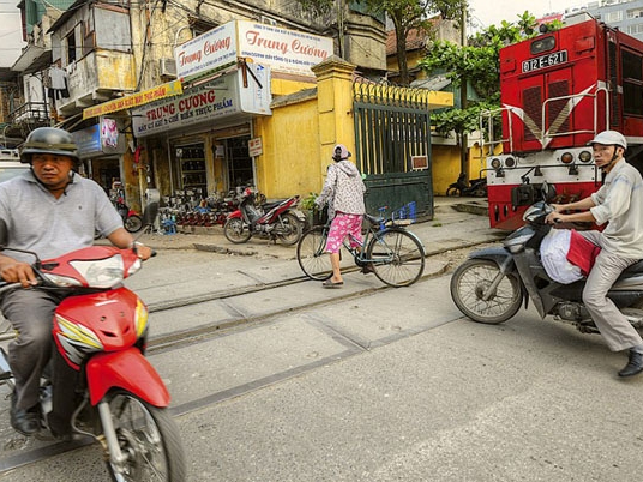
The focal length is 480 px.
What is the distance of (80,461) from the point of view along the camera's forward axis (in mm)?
2640

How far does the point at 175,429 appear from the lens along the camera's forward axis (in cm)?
198

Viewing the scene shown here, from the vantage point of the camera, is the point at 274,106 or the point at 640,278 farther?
the point at 274,106

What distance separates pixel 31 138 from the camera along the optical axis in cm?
256

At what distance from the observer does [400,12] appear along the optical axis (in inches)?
586

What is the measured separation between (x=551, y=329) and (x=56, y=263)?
386 centimetres

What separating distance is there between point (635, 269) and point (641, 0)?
81522 millimetres

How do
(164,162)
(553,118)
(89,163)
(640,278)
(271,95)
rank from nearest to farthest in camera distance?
(640,278) → (553,118) → (271,95) → (164,162) → (89,163)

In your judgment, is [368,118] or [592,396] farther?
[368,118]

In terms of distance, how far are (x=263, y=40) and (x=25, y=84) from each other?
16527mm

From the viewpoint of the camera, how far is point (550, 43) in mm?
7913

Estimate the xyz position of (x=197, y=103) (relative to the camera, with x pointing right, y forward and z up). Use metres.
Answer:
(-3.09, 12.22, 3.43)

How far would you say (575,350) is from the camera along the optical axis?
373cm

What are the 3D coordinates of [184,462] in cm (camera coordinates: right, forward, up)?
(-55, 197, -89)

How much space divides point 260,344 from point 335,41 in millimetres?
16038

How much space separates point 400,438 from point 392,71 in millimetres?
20169

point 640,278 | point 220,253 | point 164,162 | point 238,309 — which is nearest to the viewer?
point 640,278

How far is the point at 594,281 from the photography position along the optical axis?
3.38 meters

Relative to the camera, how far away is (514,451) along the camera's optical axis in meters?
2.44

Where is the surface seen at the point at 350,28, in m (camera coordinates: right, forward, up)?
(1.10, 17.84, 7.88)

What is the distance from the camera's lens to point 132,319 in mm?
2246

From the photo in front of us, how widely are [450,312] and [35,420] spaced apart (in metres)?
3.60

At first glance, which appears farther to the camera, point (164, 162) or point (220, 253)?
point (164, 162)
